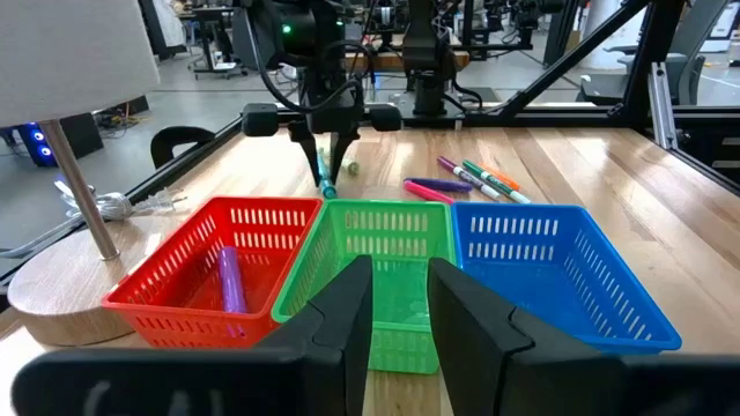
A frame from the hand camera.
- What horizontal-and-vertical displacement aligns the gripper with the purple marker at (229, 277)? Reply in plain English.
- Needs 130 mm to the left and 104 mm down to point at the purple marker at (229, 277).
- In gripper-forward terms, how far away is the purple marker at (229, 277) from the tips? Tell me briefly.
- It's 176 mm.
